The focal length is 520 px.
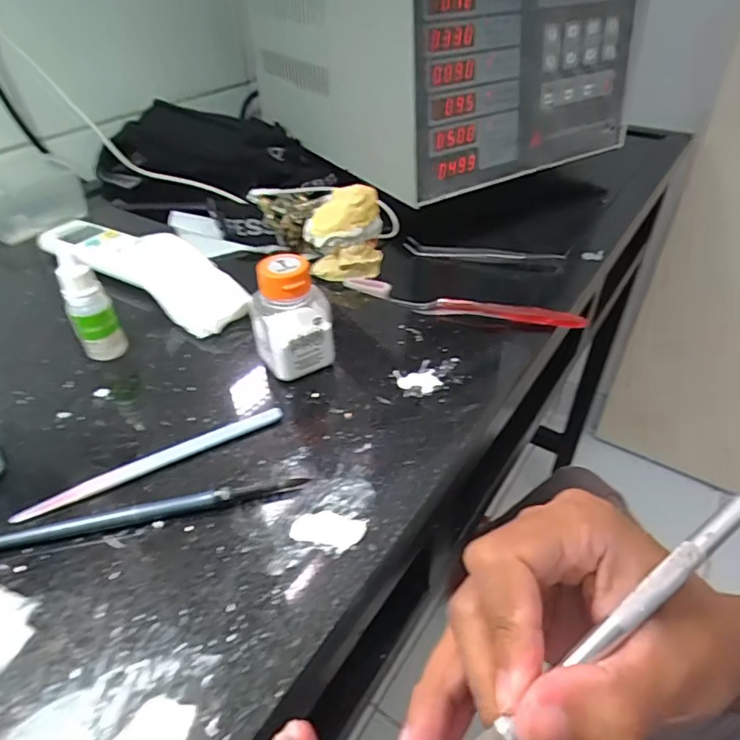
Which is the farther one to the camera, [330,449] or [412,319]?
[412,319]

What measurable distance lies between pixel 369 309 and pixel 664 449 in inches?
38.99

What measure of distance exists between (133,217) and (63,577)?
401 millimetres

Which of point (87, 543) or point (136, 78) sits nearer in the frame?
point (87, 543)

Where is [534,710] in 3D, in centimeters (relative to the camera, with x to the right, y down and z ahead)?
(4.5, 9.3, 14.4)

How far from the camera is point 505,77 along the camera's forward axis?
1.727 ft

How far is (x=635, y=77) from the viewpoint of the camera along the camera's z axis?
2.412ft

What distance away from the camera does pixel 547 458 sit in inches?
42.11

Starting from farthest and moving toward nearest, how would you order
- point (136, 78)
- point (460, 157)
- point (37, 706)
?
point (136, 78) → point (460, 157) → point (37, 706)

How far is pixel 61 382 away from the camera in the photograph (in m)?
0.34

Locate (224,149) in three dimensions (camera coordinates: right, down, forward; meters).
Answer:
(-0.168, -0.256, 0.607)

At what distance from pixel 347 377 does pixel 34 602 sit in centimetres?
19.7

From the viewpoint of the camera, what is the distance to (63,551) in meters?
0.25

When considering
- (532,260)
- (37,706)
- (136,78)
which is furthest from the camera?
(136,78)

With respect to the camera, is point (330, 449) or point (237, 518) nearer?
point (237, 518)

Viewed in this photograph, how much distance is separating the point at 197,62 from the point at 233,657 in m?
0.85

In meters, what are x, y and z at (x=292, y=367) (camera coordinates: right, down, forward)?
(-0.048, -0.002, 0.327)

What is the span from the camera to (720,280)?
1.01 m

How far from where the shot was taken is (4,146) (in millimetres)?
566

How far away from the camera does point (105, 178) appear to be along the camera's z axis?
0.64 meters

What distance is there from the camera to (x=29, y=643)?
0.21m

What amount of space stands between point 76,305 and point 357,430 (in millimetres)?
195

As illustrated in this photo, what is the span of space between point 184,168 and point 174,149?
0.076ft
